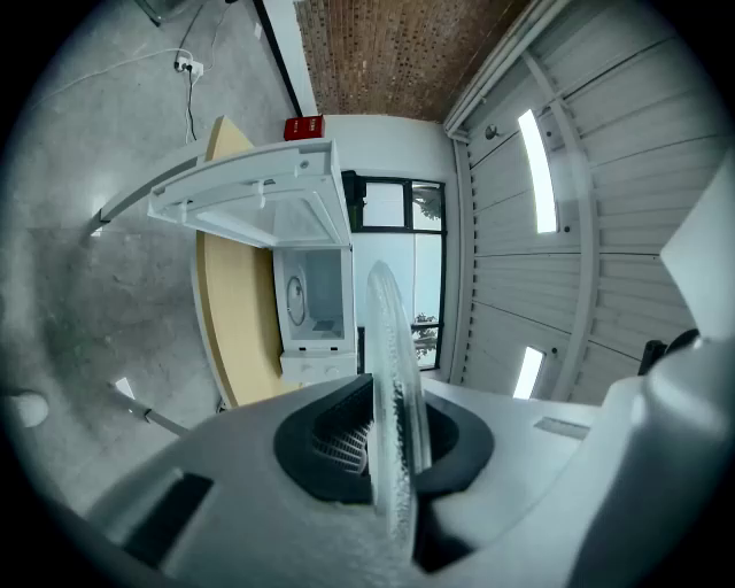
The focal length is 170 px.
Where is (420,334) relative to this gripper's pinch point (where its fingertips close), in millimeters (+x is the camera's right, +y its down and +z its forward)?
(918, 701, 2894)

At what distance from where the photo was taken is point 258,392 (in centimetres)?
37.8

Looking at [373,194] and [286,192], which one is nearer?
[286,192]

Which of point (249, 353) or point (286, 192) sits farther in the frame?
point (249, 353)

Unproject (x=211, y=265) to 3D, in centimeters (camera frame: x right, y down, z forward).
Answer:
(-29.2, -5.0, 25.5)

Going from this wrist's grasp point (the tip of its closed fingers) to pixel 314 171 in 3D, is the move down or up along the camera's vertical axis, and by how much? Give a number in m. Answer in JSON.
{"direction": "up", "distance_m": 0.152}

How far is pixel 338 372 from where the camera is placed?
49.6 centimetres

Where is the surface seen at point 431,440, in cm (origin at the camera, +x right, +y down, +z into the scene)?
(3.0, 7.1, 6.6)

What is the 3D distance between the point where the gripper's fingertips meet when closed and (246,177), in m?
0.188

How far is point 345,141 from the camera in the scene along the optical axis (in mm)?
2307

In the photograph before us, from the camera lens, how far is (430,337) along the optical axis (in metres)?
3.022

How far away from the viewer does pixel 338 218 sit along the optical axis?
23.0 centimetres

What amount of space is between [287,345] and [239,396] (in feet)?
0.734

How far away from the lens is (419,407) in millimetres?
75

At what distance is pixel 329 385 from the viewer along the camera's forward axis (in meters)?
0.090

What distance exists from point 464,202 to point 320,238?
9.833 feet

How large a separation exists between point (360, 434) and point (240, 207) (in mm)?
251

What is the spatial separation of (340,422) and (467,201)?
10.890 feet

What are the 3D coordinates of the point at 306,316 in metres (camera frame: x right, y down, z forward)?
(-0.261, 0.097, 0.688)

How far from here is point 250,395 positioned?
34.2 centimetres

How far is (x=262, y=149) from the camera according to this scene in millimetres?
103

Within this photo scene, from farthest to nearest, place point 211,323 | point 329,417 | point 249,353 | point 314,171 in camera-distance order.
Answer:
point 249,353, point 211,323, point 314,171, point 329,417

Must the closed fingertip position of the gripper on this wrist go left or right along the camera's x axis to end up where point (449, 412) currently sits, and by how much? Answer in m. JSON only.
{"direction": "right", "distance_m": 0.026}

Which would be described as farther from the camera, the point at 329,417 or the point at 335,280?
the point at 335,280

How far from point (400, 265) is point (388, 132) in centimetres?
234.0

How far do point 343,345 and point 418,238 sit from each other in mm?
2637

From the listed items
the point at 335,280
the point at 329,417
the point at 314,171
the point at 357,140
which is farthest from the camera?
the point at 357,140
